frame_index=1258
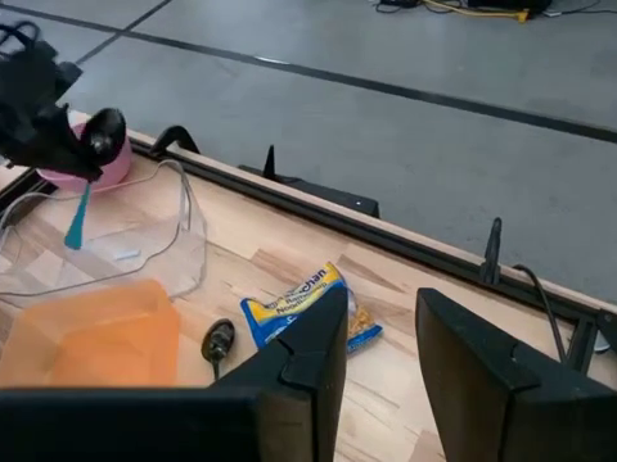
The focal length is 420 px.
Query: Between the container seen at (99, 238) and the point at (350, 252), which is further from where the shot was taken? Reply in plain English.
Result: Checking the point at (350, 252) against the container seen at (99, 238), the farther from the camera turns out to be the container seen at (99, 238).
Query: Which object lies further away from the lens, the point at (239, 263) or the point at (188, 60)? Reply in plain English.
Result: As for the point at (239, 263) and the point at (188, 60), the farther away is the point at (188, 60).
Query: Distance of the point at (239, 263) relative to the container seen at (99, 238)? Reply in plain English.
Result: The distance of the container seen at (99, 238) from the point at (239, 263) is about 0.8 feet.
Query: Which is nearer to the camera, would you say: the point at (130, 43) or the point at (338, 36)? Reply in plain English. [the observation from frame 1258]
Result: Comparing how far the point at (130, 43) and the point at (338, 36) are from the camera, the nearer is the point at (338, 36).
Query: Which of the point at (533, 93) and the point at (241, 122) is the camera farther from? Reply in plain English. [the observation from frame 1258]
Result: Between the point at (533, 93) and the point at (241, 122), the object deeper in the scene is the point at (241, 122).
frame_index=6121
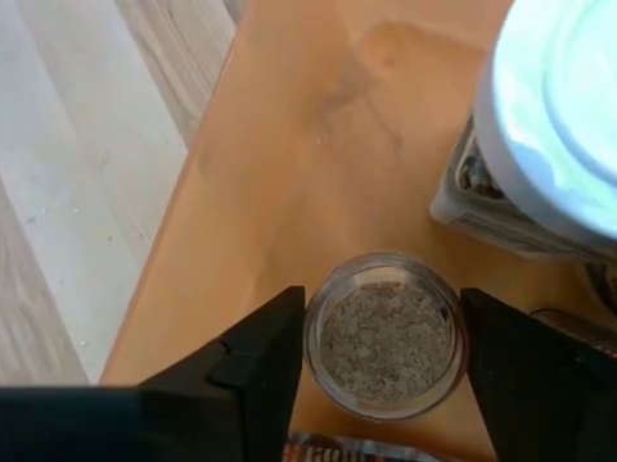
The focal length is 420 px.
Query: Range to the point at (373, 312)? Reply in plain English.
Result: In camera coordinates, the point at (373, 312) has a depth of 0.3 feet.
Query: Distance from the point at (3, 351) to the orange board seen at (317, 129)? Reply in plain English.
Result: distance from the orange board seen at (317, 129) to the point at (3, 351) is roughly 0.6 feet
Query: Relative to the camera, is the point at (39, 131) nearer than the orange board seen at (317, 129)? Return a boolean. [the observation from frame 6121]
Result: false
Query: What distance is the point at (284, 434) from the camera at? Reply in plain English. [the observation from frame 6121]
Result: The picture puts the point at (284, 434) at a depth of 0.3 feet.
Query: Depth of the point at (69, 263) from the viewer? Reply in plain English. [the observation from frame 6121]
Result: The picture puts the point at (69, 263) at a depth of 0.6 feet.
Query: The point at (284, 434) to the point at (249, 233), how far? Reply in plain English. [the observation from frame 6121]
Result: Measured in 3D, the distance from the point at (284, 434) to the point at (249, 233) is 0.3 feet.
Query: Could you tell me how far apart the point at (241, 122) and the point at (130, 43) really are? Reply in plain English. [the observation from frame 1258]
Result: The segment joining the point at (241, 122) and the point at (130, 43) has a length of 5.1 feet.
